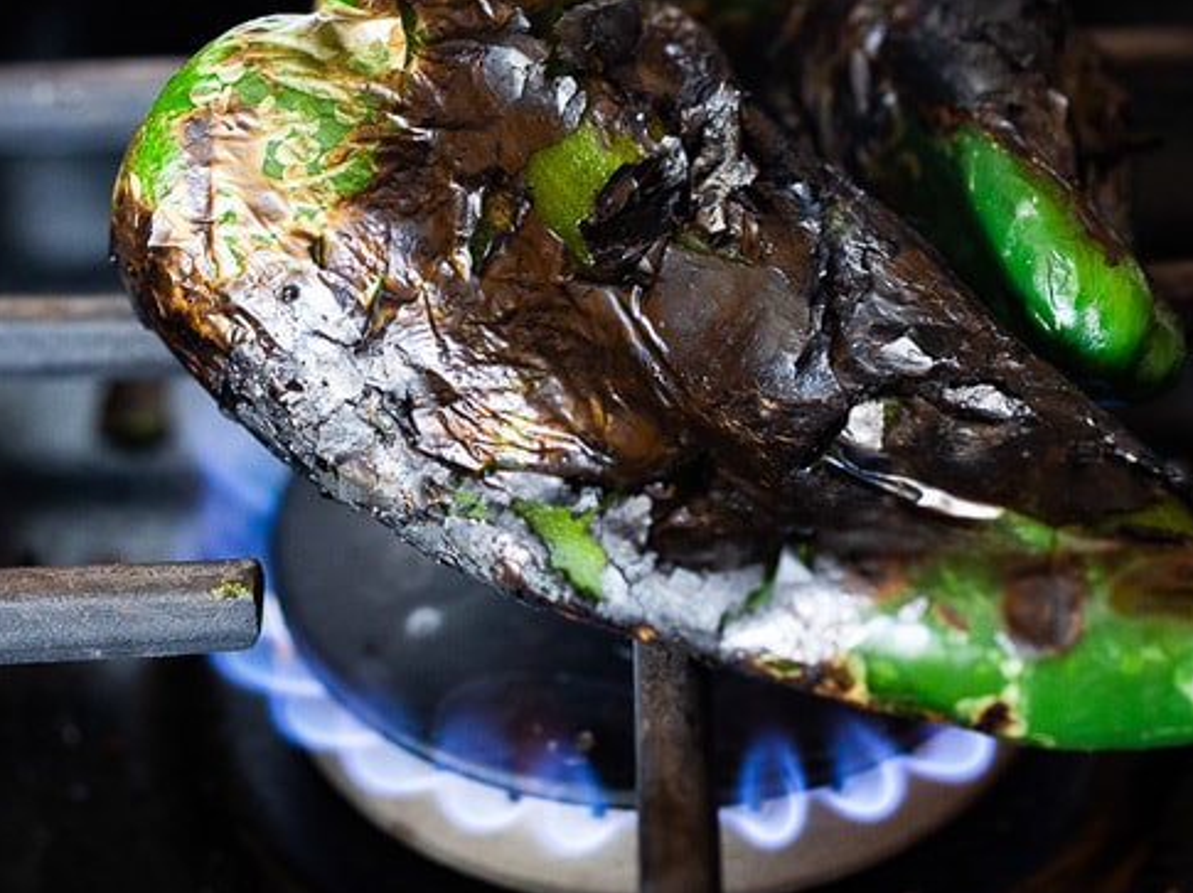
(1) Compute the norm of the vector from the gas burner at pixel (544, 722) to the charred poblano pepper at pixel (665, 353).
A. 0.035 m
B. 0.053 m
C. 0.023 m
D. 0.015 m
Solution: B
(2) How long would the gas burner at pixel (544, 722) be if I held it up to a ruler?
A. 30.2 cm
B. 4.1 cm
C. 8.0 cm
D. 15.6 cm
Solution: C
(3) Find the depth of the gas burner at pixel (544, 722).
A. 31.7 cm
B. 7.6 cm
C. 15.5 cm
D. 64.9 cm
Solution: A
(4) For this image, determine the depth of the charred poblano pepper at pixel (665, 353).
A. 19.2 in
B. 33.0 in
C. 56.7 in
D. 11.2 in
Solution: D
